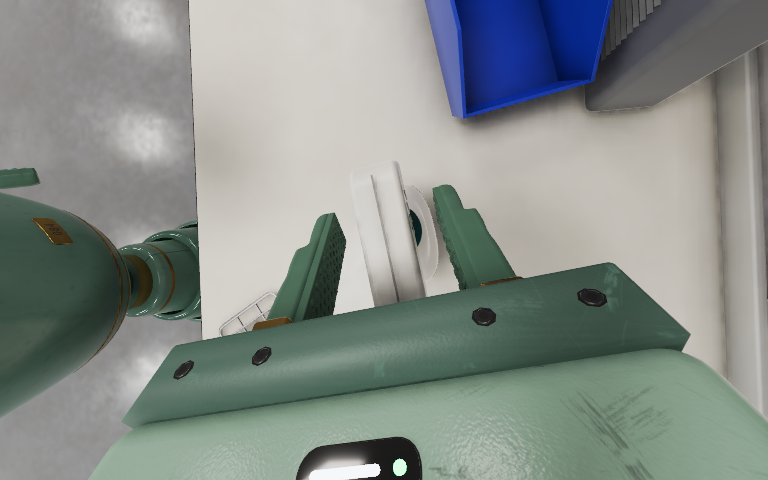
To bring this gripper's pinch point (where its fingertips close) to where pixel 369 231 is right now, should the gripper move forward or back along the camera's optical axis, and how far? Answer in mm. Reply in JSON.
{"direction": "back", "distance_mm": 26}

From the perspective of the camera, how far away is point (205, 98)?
434mm

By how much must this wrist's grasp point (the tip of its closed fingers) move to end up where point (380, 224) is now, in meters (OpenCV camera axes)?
(-0.003, 0.006, -0.027)

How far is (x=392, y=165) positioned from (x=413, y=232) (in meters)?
0.03

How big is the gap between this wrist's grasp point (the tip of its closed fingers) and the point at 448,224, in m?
0.05

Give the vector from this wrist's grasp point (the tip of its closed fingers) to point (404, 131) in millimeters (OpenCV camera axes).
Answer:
(27, -138, 238)

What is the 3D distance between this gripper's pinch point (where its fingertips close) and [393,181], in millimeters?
30

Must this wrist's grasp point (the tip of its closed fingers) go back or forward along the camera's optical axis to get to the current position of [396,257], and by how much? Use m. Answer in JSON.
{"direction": "back", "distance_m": 0.029}

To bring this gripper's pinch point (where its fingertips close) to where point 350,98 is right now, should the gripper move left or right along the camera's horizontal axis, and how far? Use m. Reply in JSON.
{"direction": "left", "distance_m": 0.049}

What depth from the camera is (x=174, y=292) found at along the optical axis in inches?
26.48

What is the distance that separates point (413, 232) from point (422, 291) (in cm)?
3.2

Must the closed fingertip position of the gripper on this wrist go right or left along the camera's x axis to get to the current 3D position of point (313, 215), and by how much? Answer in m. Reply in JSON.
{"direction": "left", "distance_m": 0.104}

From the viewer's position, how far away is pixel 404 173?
0.39 metres

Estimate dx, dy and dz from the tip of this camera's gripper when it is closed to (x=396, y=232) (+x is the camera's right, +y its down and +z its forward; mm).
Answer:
(4, 10, -28)

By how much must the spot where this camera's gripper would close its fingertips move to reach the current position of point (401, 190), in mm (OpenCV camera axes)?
(6, -9, -26)

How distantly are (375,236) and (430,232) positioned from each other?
145mm

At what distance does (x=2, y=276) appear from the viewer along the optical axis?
35.6 cm

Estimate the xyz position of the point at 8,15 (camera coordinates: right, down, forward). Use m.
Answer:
(-2.147, -1.284, 1.607)

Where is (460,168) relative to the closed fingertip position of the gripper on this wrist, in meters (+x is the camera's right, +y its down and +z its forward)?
(0.102, -0.084, 0.228)

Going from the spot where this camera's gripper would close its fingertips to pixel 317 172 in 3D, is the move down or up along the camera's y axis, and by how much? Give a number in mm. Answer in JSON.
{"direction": "up", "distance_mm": 85}
